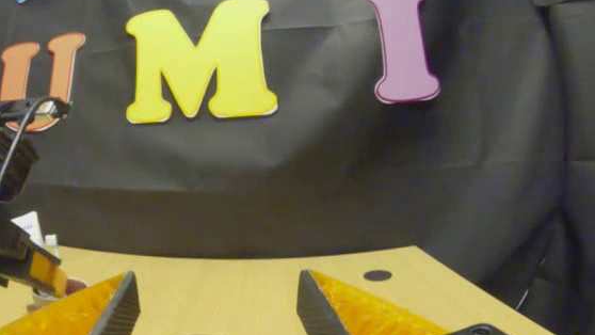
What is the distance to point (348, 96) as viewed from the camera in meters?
0.692

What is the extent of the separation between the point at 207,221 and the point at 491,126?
0.684 meters

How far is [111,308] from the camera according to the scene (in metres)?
0.105

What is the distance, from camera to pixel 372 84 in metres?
0.688

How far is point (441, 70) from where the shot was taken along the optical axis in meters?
0.682

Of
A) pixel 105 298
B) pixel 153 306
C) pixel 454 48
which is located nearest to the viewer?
pixel 105 298

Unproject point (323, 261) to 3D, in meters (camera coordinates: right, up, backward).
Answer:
(0.063, -0.229, -0.708)

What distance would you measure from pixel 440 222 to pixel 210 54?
0.684 m

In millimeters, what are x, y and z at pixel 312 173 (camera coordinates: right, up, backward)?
(33, -14, -717)

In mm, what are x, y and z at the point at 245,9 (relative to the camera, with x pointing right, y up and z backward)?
(-108, 418, -715)

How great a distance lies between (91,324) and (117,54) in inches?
33.08

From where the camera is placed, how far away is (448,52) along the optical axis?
67.9 cm

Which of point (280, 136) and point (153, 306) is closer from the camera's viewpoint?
point (153, 306)

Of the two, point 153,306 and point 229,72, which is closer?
point 153,306

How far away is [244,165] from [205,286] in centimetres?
29.3

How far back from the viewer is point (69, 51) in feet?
2.381

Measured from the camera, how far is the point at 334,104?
27.40 inches

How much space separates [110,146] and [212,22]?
1.376 ft

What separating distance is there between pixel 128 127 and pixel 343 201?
0.527m

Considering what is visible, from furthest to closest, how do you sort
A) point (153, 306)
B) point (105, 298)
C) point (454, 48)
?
1. point (454, 48)
2. point (153, 306)
3. point (105, 298)

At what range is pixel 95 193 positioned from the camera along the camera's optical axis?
2.340 ft

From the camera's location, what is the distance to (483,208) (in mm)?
711
